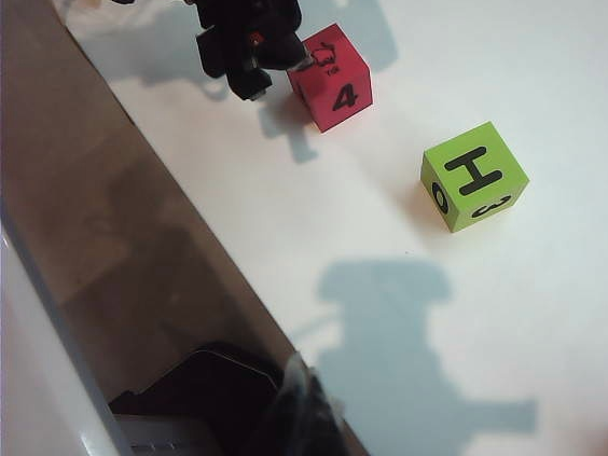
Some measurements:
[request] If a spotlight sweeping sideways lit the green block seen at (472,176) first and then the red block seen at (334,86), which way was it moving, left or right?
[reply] left
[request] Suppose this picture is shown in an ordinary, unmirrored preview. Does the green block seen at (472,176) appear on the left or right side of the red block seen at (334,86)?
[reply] right
